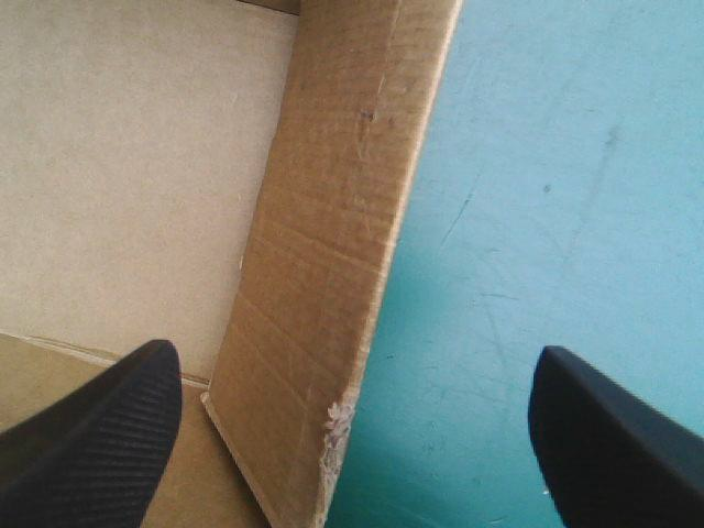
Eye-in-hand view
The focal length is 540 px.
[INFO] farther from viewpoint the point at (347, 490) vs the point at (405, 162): the point at (347, 490)
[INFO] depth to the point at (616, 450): 8.7 cm
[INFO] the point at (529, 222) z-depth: 25.4 cm
